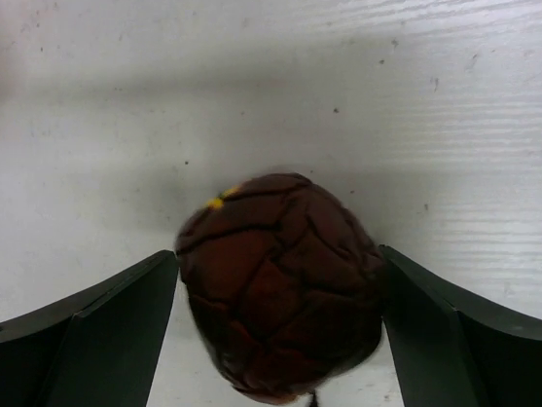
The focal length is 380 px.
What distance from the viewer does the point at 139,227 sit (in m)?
0.17

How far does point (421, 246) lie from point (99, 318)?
0.11m

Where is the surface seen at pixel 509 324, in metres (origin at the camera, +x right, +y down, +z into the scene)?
(0.045, 0.023, 0.070)

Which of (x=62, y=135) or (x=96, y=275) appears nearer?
(x=62, y=135)

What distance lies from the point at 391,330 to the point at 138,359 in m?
0.08

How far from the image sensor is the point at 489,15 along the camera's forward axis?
113mm

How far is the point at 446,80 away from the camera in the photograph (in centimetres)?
12.2

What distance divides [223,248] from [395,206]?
2.65 inches

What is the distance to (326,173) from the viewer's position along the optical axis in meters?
0.14

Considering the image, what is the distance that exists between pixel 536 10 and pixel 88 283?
0.21 metres

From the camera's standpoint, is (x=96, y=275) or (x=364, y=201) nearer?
(x=364, y=201)

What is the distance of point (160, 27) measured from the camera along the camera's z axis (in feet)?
0.45

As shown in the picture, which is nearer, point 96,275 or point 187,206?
point 187,206

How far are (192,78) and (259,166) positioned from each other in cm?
4.1

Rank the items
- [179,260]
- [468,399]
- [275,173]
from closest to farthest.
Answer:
[468,399], [179,260], [275,173]

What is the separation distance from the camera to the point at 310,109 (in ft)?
0.45

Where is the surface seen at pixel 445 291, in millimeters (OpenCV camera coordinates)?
(44, 22, 93)

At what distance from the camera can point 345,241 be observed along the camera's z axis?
11.5 centimetres

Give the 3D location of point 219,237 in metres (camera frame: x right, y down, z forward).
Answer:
(-0.016, 0.010, 0.117)

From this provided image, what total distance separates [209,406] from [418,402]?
139 millimetres

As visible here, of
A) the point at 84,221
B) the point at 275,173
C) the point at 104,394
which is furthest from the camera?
the point at 84,221

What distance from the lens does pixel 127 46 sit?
0.470 ft

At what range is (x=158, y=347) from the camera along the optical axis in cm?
13.1
